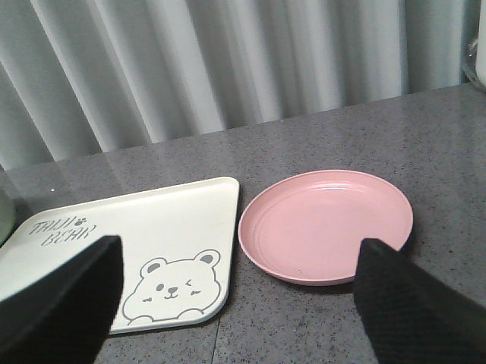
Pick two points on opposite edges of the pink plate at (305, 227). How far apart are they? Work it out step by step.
Actual size ≈ 18.9 cm
Edges: (238, 227), (411, 227)
Size in pixels = 411 - 238 = 173 px
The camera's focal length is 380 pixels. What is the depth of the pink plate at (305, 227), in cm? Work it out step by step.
Distance from the camera = focal length · actual size / size in pixels = 380 · 18.9 / 173 = 41.5 cm
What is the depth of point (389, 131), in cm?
62.4
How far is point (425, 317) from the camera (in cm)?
8.3
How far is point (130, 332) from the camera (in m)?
0.40
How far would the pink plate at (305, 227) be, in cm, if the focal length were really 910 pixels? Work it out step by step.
Distance from the camera = focal length · actual size / size in pixels = 910 · 18.9 / 173 = 99.4 cm
